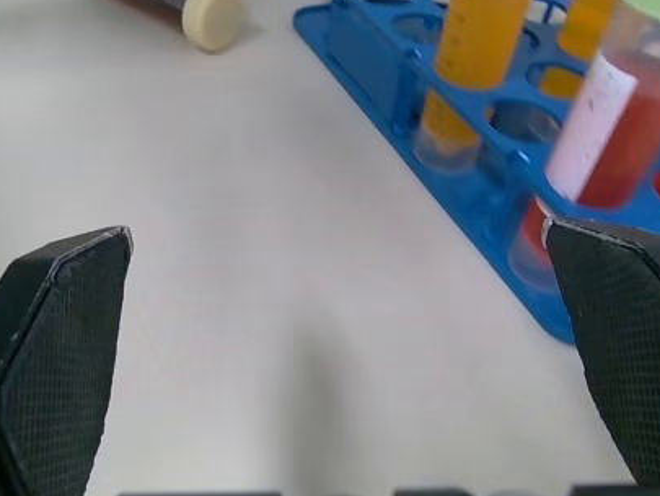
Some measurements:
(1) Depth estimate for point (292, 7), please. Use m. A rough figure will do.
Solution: 0.37 m, roughly.
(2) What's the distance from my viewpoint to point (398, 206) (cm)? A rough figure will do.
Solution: 27 cm, roughly.
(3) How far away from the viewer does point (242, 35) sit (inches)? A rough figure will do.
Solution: Approximately 13 in.
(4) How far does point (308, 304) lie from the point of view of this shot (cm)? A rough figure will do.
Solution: It's roughly 22 cm from the lens.
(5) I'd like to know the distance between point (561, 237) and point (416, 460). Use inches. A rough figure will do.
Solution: They're about 4 in apart.
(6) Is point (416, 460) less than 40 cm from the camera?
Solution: Yes
